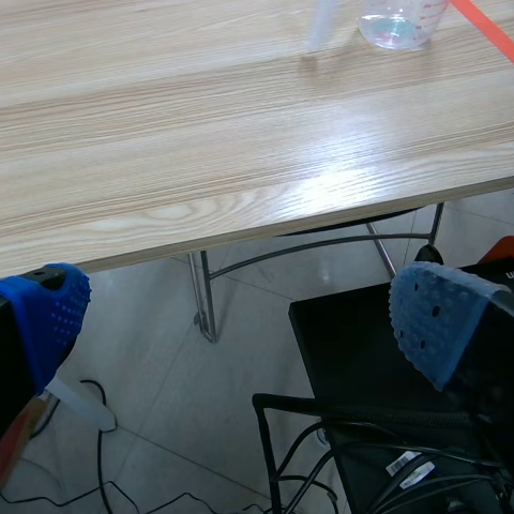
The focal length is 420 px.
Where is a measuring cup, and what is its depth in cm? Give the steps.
Position in the image: (392, 24)
Edges: (359, 24), (437, 24)
Size in pixels = 437 - 359 = 78 px
Physical size ≈ 7.1 cm
Distance from the camera = focal length · physical size / size in pixels = 420 · 7.1 / 78 = 38.2 cm
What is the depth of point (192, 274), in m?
1.150
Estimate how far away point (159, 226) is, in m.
0.321
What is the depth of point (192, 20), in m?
0.471
